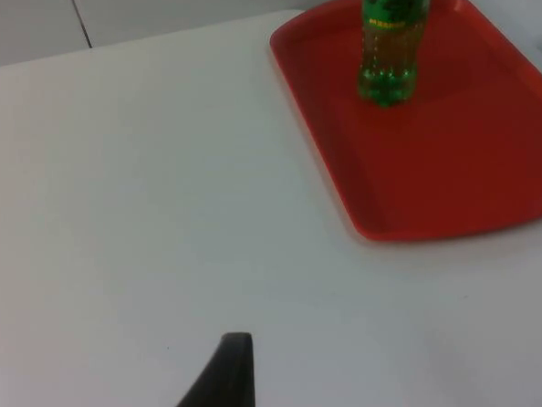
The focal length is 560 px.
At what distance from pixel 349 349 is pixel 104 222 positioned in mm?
261

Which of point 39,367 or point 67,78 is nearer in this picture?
point 39,367

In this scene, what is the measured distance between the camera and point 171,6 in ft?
2.323

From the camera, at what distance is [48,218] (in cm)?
54.2

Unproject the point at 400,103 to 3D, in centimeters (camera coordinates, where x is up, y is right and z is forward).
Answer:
(10.7, 13.9, 60.8)

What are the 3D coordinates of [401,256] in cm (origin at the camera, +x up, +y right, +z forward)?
(-4.6, 11.2, 48.1)

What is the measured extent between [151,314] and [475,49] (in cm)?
47.5

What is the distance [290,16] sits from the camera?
29.31 inches

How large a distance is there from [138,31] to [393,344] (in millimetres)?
513

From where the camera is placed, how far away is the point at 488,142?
1.833ft

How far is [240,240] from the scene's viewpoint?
1.660 feet

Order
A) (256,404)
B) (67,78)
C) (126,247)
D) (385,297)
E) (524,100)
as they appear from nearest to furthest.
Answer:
(256,404)
(385,297)
(126,247)
(524,100)
(67,78)

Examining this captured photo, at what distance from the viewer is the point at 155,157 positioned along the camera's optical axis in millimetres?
588

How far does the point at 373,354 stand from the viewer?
0.424 metres

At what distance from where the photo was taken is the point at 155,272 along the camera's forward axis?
491 millimetres

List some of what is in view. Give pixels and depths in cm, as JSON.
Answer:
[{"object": "tray", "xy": [446, 170], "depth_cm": 53.9}]

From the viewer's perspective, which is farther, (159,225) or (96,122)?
(96,122)

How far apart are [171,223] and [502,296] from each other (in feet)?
0.965
